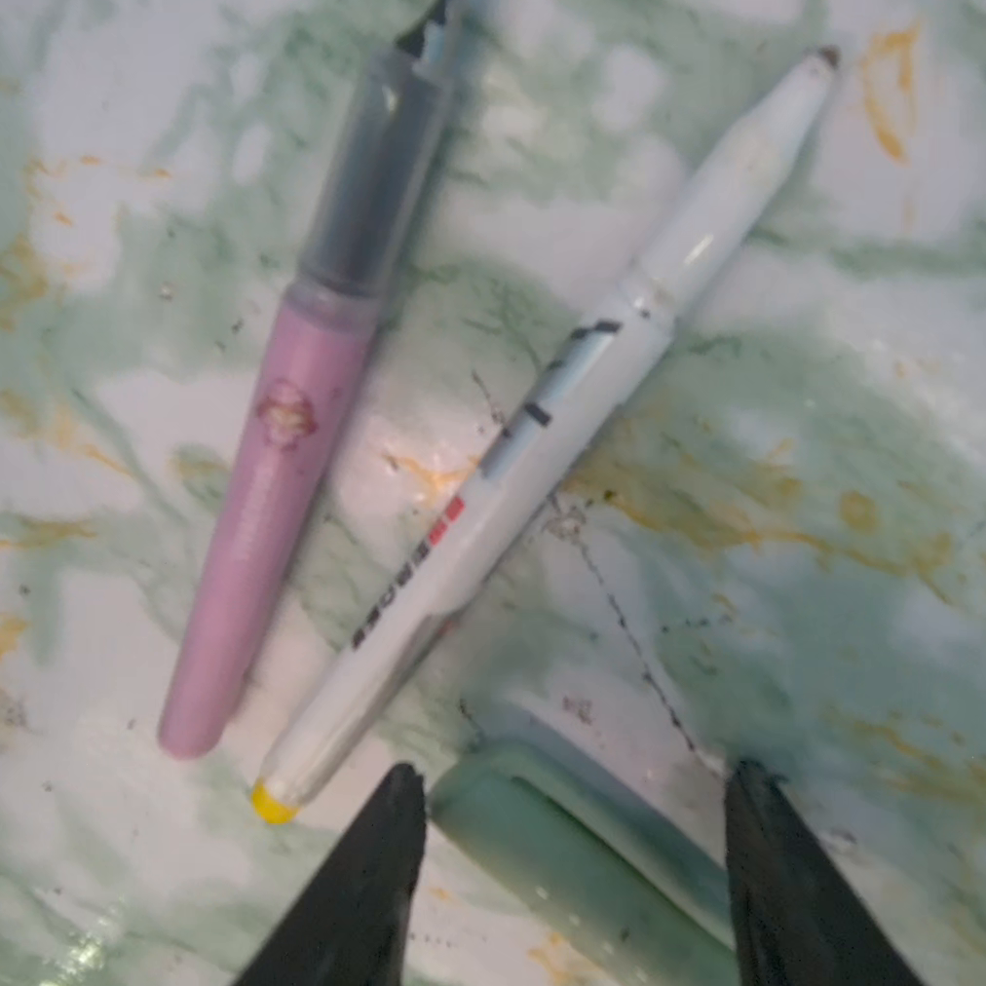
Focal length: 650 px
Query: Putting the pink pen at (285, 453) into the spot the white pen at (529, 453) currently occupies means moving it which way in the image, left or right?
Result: right
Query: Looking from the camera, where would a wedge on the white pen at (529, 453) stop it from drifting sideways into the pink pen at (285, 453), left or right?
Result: left
